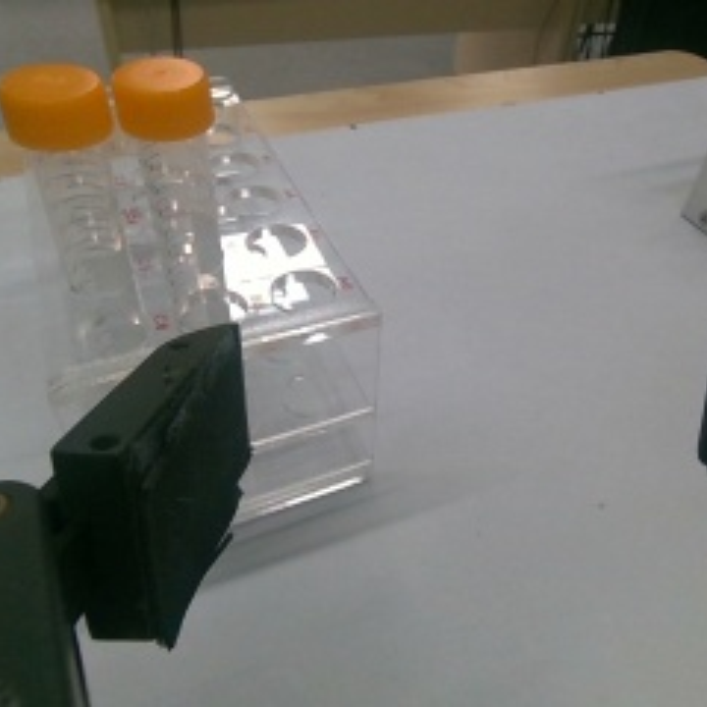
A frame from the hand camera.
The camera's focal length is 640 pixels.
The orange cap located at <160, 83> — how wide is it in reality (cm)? 2.0 cm
